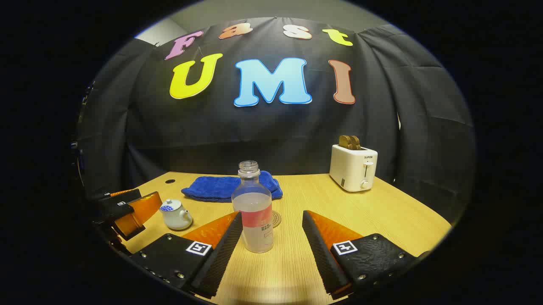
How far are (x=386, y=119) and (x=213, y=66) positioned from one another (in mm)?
969

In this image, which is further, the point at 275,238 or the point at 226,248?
the point at 275,238

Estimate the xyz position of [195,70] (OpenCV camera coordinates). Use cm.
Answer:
(-42.4, -53.2, 50.4)

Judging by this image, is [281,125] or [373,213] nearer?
[373,213]

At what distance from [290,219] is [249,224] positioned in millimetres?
171

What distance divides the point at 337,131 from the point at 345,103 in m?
0.167

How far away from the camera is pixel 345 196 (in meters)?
0.386

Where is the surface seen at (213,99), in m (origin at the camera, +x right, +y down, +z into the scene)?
(-0.288, -0.310, 0.558)

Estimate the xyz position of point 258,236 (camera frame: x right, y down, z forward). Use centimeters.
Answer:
(-2.3, 14.3, 17.7)

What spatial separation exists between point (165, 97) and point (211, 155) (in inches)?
20.42

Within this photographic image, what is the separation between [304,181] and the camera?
54.5 centimetres

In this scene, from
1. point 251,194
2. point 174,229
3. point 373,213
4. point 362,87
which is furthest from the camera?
point 362,87

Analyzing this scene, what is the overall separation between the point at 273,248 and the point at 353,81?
31.31 inches

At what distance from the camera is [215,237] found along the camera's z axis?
8.4cm

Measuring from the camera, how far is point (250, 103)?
1.838 feet

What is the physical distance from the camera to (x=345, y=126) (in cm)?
56.0

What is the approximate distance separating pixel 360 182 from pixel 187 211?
49.8 cm

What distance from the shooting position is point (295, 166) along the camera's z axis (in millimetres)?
623

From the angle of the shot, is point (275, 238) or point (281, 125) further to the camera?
point (281, 125)

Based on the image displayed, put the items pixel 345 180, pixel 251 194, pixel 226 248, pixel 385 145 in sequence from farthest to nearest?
pixel 385 145, pixel 345 180, pixel 251 194, pixel 226 248

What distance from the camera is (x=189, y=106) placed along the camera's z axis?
56.6 cm

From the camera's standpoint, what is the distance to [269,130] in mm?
587

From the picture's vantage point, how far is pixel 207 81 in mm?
519
